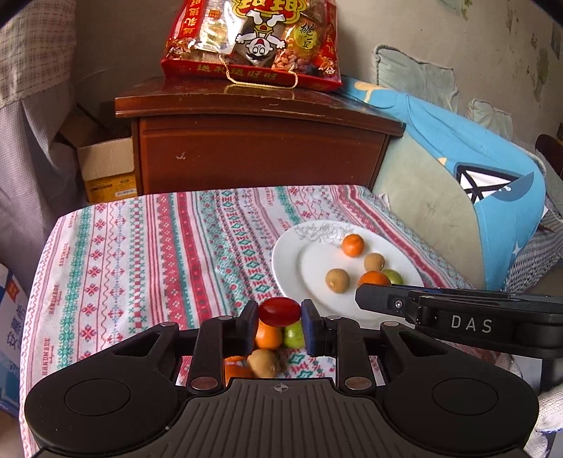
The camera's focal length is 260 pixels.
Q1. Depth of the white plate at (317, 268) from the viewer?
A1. Approx. 0.322 m.

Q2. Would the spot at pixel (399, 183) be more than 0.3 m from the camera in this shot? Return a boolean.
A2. True

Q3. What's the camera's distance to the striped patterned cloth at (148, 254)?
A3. Approx. 0.290 m.

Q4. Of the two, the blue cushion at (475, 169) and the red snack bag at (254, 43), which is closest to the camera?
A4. The blue cushion.

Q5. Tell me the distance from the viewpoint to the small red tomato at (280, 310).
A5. Approx. 0.141 m.

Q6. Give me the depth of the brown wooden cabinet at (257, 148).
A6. Approx. 0.390 m.

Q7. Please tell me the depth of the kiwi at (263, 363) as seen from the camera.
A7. Approx. 0.198 m.

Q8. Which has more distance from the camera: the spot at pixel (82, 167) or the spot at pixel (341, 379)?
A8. The spot at pixel (82, 167).

